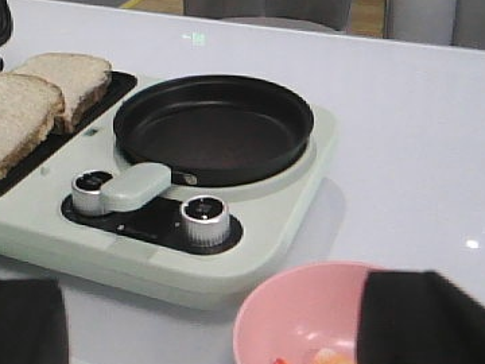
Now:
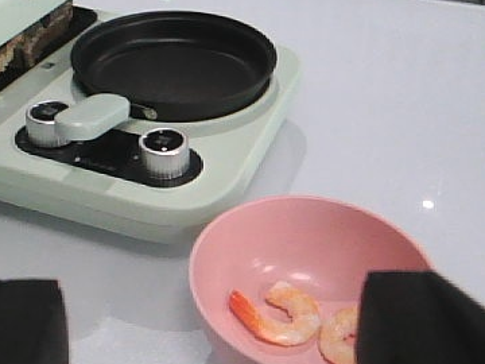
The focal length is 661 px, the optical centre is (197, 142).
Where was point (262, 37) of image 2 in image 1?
[298, 99]
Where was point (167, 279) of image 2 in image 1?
[211, 347]
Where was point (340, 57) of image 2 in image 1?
[376, 111]
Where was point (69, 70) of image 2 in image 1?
[111, 137]
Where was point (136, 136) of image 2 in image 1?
[178, 203]
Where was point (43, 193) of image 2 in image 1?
[88, 261]
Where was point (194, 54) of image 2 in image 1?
[231, 116]
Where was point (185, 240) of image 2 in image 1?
[228, 308]
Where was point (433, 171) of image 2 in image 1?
[476, 229]
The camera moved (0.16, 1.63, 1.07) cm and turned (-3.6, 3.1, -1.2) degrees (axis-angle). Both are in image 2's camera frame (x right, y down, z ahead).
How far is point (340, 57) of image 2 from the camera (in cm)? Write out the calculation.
In image 1: (376, 111)
Lens distortion: small
Corrected for the turn = (376, 111) rotated by (3.6, -3.1, 1.2) degrees = (340, 73)
Disparity in y = 73 - 57 = 16 px
Pixels from centre = 73 - 142 = -69 px
Depth = (focal length × move down - pixels from centre × move ahead) / disparity = (661 × 1.63 - (-69) × 1.07) / 16 = (1077.43 - (-73.83)) / 16 = 1151.26 / 16 = 72.0 cm
